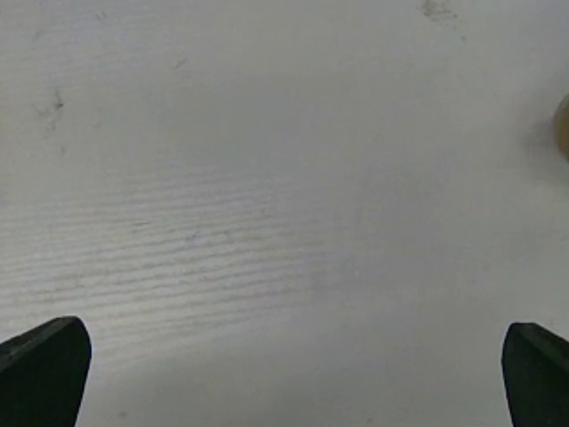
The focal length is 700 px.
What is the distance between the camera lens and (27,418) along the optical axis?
121mm

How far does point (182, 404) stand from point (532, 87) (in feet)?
0.779

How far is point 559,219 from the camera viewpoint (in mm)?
353

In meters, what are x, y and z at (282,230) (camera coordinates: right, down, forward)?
(0.000, 0.008, 0.335)

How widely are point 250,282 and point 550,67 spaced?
0.637ft

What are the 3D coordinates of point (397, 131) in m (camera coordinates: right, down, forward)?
(0.057, -0.040, 0.350)

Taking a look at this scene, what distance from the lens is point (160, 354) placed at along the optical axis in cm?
31.9

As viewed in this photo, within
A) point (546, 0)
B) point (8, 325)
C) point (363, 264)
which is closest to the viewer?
point (8, 325)

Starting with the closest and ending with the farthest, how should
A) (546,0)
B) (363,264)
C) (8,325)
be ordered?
1. (8,325)
2. (363,264)
3. (546,0)

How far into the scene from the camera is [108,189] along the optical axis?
32.8 centimetres

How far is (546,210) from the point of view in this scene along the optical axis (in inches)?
13.91

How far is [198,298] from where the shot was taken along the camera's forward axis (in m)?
0.325

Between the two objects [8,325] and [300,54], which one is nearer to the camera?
[8,325]

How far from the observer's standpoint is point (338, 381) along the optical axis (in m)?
0.326

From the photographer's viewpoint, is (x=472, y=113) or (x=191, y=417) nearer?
(x=191, y=417)

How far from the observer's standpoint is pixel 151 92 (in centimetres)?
33.9

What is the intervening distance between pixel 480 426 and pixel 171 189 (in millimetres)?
187

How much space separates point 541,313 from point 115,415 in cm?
21.1

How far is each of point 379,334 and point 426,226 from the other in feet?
0.190

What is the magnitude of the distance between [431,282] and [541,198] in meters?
0.074

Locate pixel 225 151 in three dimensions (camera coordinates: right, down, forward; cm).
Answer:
(-2.8, -2.9, 33.8)

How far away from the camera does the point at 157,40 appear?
34.3 centimetres
